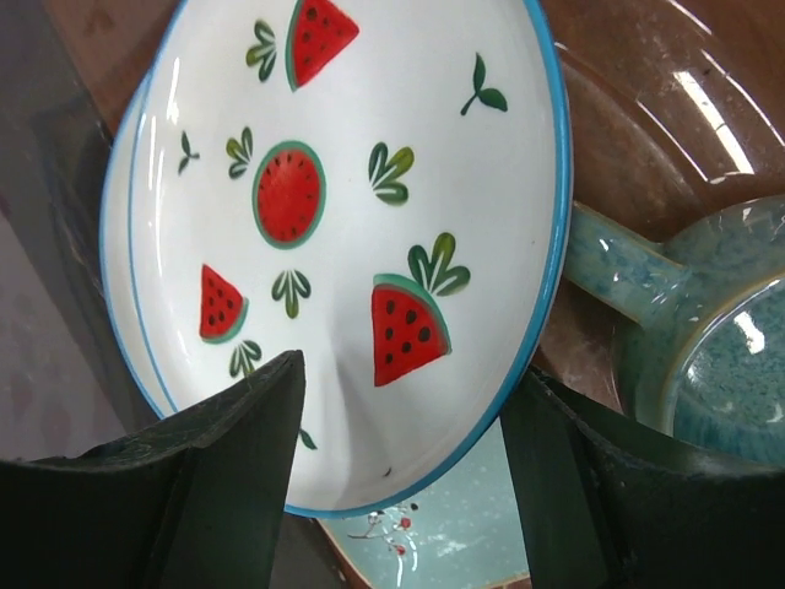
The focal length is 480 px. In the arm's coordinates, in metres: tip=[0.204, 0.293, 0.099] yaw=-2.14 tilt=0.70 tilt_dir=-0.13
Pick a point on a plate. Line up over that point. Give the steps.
Plate: pixel (350, 199)
Spot straight below the gripper: (459, 299)
Gap right in the picture ≈ -0.025 m
Gap up in the picture ≈ 0.048 m
Picture right, in the arm's axes = (cos(yaw), sin(yaw)) = (cos(-2.14), sin(-2.14)) = (-0.539, -0.842)
Picture up, in the arm's axes = (-sin(yaw), cos(yaw)) = (0.842, -0.539)
Move = gap right × picture right + gap up × picture up = -0.025 × (-0.539, -0.842) + 0.048 × (0.842, -0.539) = (0.054, -0.005) m
Goal = tip + move = (0.204, 0.293) + (0.054, -0.005) = (0.258, 0.288) m
Length of the move = √(0.054² + (-0.005)²) = 0.054 m
Lined up before the move (within 0.02 m)? 0.054 ≥ 0.02, so no
